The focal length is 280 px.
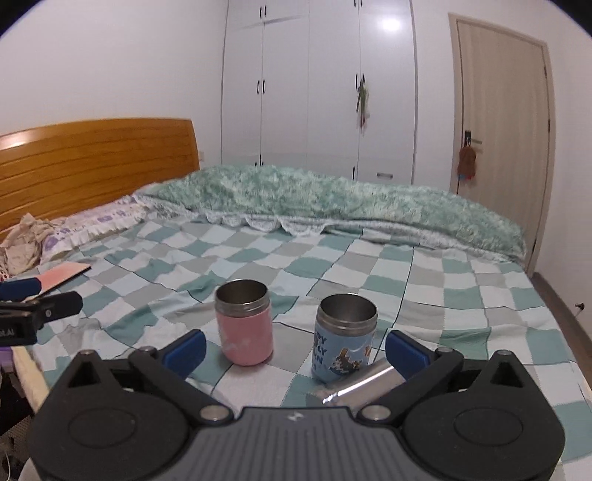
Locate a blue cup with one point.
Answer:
(346, 337)

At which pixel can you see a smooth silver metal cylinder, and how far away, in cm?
(365, 383), 29.8 cm

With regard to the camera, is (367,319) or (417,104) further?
(417,104)

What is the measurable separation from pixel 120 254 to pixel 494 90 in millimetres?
2478

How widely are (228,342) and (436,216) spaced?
820 mm

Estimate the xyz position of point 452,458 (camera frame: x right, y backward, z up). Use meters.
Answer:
(0.031, -0.038, -0.038)

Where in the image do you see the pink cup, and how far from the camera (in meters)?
(245, 321), 0.358 meters

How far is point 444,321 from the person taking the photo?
1.599 feet

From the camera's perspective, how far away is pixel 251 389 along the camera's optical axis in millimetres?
347

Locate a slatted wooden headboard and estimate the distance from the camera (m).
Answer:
(93, 163), 1.162 m

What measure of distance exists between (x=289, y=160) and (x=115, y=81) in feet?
5.066

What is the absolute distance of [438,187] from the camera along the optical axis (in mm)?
1814

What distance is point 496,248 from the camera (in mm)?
804

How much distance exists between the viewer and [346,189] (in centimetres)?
105.5

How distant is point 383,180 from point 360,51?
1086mm

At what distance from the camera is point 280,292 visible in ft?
1.956

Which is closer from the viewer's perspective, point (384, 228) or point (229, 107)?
point (384, 228)

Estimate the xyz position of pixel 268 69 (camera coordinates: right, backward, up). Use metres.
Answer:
(-0.262, -1.934, 1.698)

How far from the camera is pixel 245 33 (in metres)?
1.840

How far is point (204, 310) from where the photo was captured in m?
0.518

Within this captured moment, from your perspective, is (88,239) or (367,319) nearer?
(367,319)
